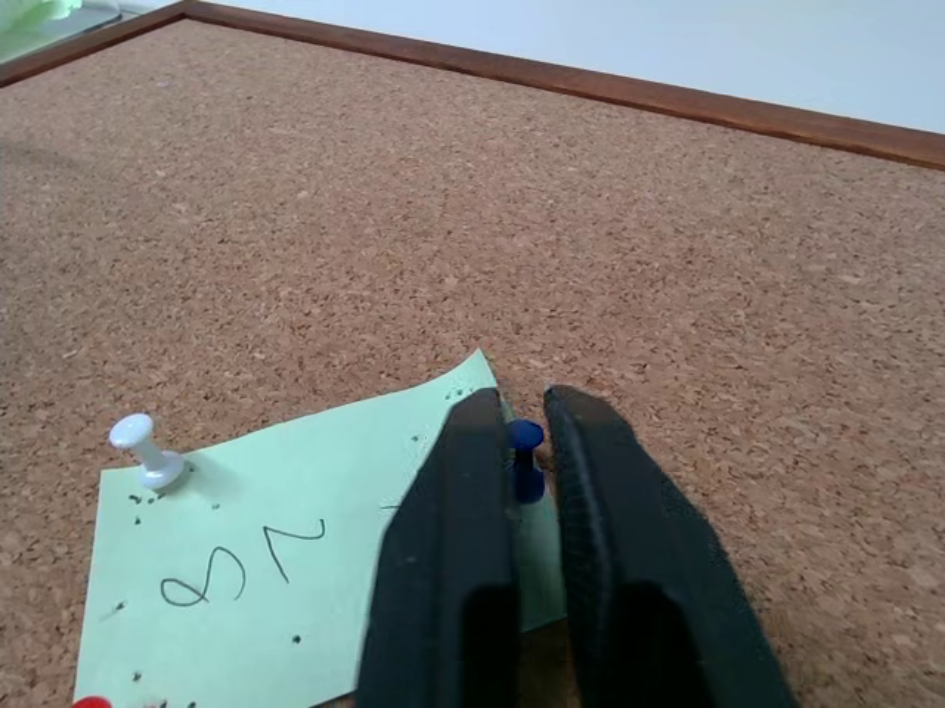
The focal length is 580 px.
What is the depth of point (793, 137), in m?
0.17
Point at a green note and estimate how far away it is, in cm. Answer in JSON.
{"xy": [297, 561], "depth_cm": 9.2}
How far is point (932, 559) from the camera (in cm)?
8.7
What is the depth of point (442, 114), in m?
0.20
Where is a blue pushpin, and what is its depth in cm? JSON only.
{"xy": [523, 444], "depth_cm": 9.4}
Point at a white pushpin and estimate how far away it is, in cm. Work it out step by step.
Pixel: (143, 447)
Endpoints: (123, 419), (173, 483)
Apparent size = √((173 − 123)² + (483 − 419)²) = 81 px
Physical size ≈ 1.4 cm
Depth = focal length × physical size / apparent size = 580 × 1.4 / 81 = 10.0 cm
